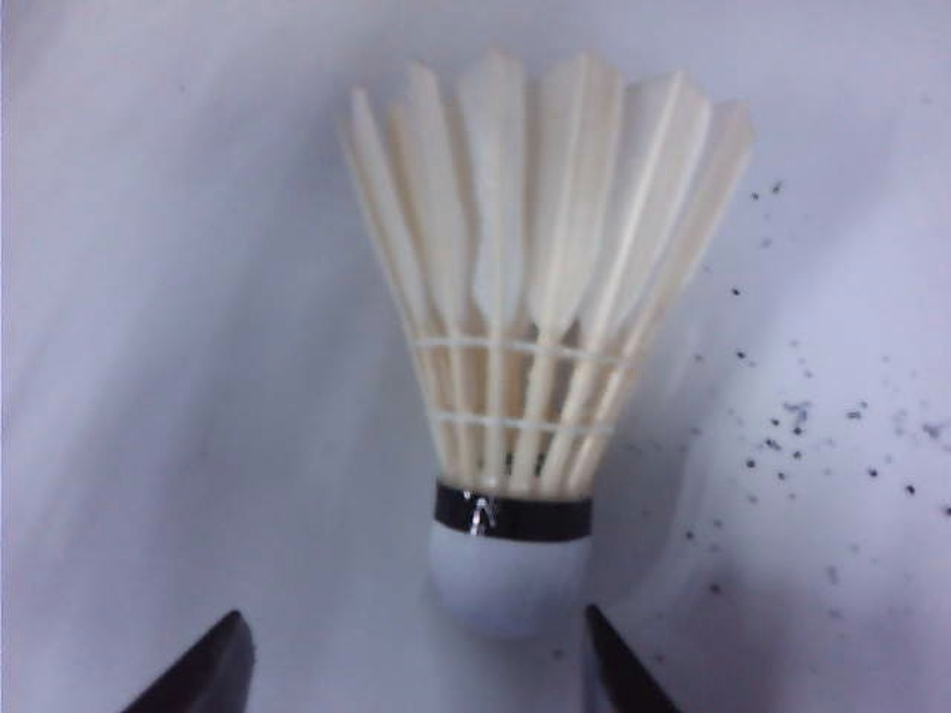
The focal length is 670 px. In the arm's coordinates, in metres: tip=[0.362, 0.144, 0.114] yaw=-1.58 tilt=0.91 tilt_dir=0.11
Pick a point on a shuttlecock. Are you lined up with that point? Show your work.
Shuttlecock: pixel (535, 329)
Spot straight below the gripper: (445, 615)
Gap right in the picture ~ 0.018 m
Gap up in the picture ~ 0.040 m
Picture right, in the arm's axes = (cos(yaw), sin(yaw)) = (cos(-1.58), sin(-1.58)) = (-0.009, -1.000)
Picture up, in the arm's axes = (-sin(yaw), cos(yaw)) = (1.000, -0.009)
Move = gap right * picture right + gap up * picture up = 0.018 * (-0.009, -1.000) + 0.040 * (1.000, -0.009) = (0.040, -0.018) m
New position = tip + move = (0.362, 0.144) + (0.040, -0.018) = (0.402, 0.126) m
Distance to move = sqrt(0.040**2 + (-0.018)**2) = 0.044 m
Lined up (within 0.02 m)? 0.044 >= 0.02, so no
